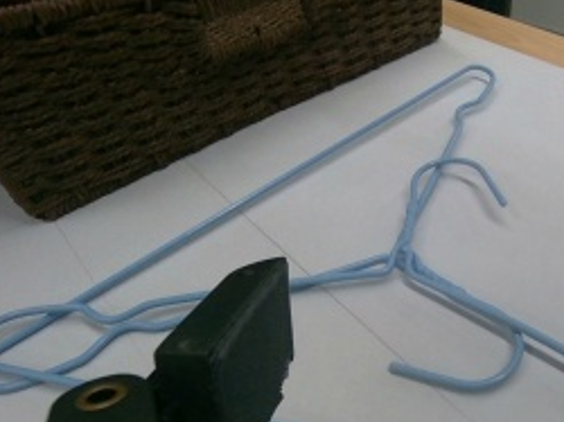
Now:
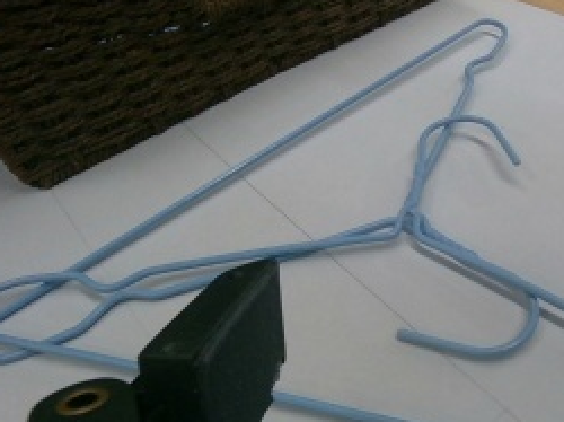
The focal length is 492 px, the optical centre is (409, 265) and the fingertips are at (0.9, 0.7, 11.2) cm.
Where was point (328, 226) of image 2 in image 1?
[324, 262]
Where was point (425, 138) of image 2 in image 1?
[417, 178]
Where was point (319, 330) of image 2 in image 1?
[315, 363]
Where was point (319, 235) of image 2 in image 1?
[315, 271]
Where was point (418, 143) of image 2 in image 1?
[410, 183]
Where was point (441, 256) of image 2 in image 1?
[431, 292]
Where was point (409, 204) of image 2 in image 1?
[401, 242]
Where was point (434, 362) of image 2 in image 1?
[424, 394]
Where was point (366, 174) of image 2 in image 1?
[361, 212]
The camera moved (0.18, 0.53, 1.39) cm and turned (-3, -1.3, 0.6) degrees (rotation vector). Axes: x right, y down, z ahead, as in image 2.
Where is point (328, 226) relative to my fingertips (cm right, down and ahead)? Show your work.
Match in image 1: (324, 262)
Lens distortion: small
Corrected for the turn = (324, 262) rotated by (3, 1.3, -0.6) degrees = (335, 237)
Parallax in y = 237 - 226 = 11 px
Pixels from centre = 237 - 265 = -28 px
Depth = (focal length · move down - pixels from centre · move ahead) / parallax = (492 · 0.53 - (-28) · 1.39) / 11 = (260.76 - (-38.92)) / 11 = 299.68 / 11 = 27.2 cm
Right of the camera = (x - centre x) · depth / focal length = (328 - 409) · 27.2 / 492 = -4.5 cm
Down from the camera = (y - centre y) · depth / focal length = (226 - 265) · 27.2 / 492 = -2.2 cm
Offset = (right, down, depth) - fingertips = (-4.5, -2.2, 27.2) - (0.9, 0.7, 11.2) = (-5.4, -2.9, 16.0) cm
Is that point where the fingertips would close? no
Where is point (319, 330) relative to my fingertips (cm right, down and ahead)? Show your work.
Match in image 1: (315, 363)
Lens distortion: small
Corrected for the turn = (315, 363) rotated by (3, 1.3, -0.6) degrees = (328, 337)
Parallax in x = 328 - 319 = 9 px, too small to triangulate
Estimated depth ≈ 22.7 cm
Right of the camera = (x - centre x) · depth / focal length = (319 - 409) · 22.7 / 492 = -4.2 cm
Down from the camera = (y - centre y) · depth / focal length = (330 - 265) · 22.7 / 492 = 3.0 cm
Offset = (right, down, depth) - fingertips = (-4.2, 3.0, 22.7) - (0.9, 0.7, 11.2) = (-5.1, 2.3, 11.5) cm
Is that point where the fingertips would close? no
